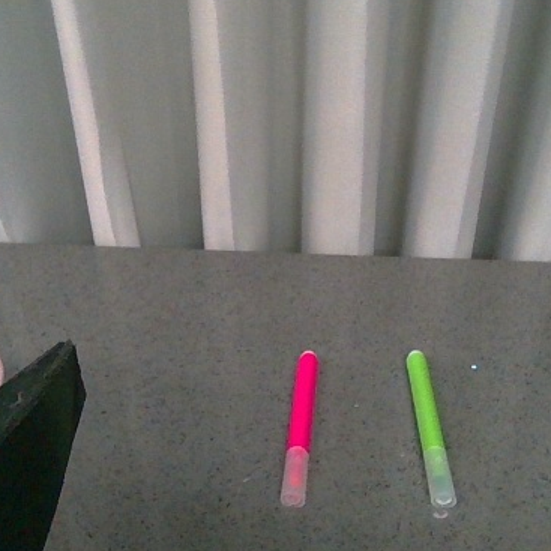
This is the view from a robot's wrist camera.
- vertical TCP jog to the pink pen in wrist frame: down by 26.1 cm
